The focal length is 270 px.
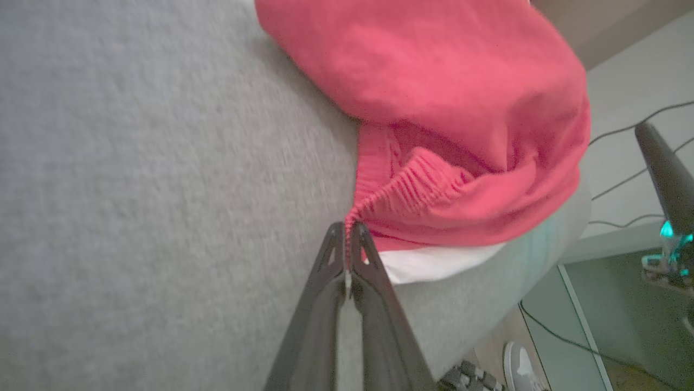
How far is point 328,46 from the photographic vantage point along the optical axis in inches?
4.18

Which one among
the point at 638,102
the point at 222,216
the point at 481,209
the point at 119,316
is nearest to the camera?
the point at 119,316

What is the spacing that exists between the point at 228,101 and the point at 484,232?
137 mm

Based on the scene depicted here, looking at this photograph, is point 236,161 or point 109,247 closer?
point 109,247

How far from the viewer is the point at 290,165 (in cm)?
11.0

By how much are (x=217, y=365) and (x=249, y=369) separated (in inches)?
0.43

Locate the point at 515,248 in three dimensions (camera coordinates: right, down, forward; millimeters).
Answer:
(150, 37, 233)

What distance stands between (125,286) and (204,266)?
0.02m

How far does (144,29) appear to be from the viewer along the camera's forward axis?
3.50 inches

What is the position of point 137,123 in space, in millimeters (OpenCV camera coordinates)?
(-66, -27, 82)

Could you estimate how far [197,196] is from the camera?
0.287ft

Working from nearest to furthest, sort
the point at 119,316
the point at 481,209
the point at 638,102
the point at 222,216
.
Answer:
1. the point at 119,316
2. the point at 222,216
3. the point at 481,209
4. the point at 638,102

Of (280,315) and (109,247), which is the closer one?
(109,247)

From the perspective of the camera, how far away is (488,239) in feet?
0.47

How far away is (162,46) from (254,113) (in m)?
0.04

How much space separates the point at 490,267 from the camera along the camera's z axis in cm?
19.9

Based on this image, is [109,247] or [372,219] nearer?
[109,247]

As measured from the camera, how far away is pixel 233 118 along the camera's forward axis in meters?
0.10

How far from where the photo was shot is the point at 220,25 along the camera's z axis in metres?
0.11

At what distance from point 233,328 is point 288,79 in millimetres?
104

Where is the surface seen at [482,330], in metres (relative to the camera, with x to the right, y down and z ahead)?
(0.097, 0.088, 0.187)

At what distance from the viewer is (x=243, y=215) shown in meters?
0.10

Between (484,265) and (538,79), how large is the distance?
127mm
